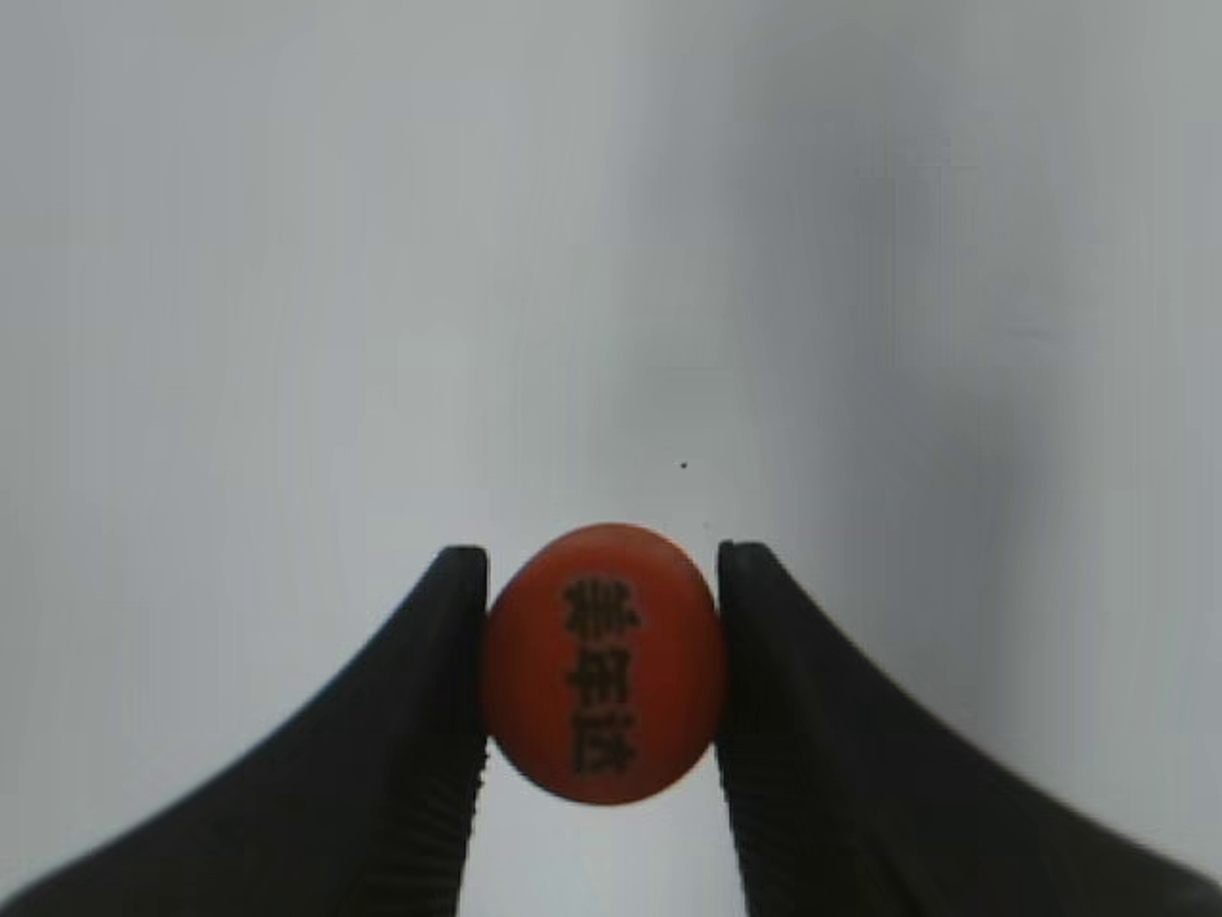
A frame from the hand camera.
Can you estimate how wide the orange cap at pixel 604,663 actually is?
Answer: 2.6 centimeters
